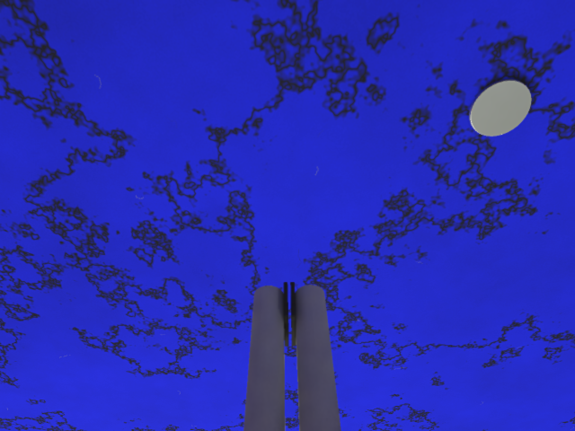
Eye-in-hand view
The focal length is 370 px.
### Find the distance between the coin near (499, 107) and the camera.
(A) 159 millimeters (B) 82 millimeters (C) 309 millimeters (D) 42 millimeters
(A) 159 millimeters

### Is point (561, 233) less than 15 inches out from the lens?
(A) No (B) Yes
(B) Yes

